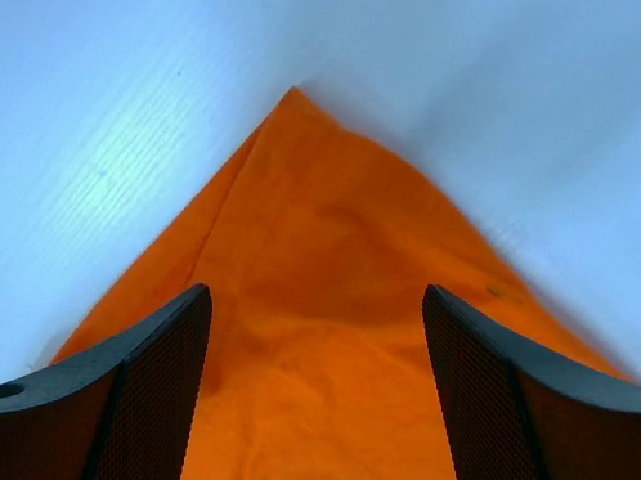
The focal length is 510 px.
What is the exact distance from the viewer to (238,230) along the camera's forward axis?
20.5 centimetres

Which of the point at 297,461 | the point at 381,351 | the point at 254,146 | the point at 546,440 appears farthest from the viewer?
the point at 297,461

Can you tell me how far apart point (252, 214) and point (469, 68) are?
9.7 centimetres

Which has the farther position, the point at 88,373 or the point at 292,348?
the point at 292,348

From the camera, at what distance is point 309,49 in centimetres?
17.8

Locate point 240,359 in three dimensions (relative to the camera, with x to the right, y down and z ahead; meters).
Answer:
(-0.036, 0.054, 0.227)

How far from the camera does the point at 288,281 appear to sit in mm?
210

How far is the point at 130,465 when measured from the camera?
9.0 cm

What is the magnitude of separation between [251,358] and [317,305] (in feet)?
0.134

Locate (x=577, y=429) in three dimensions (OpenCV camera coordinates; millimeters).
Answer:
(33, 24, 64)

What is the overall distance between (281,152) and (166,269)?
7.3cm

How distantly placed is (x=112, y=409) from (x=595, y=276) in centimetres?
18.0

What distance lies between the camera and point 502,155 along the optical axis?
18.2 cm

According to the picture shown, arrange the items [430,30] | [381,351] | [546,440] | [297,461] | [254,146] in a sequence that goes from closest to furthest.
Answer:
1. [546,440]
2. [430,30]
3. [254,146]
4. [381,351]
5. [297,461]

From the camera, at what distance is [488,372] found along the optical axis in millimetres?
99

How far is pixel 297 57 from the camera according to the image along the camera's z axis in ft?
0.588

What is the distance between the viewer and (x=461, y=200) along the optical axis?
0.624 ft

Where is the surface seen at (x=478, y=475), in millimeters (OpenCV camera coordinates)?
(33, 49, 105)

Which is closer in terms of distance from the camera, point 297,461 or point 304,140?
point 304,140

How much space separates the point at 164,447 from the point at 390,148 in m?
0.125

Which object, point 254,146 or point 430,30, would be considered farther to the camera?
point 254,146

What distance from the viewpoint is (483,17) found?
6.57 inches

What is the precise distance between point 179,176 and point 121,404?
0.421 feet
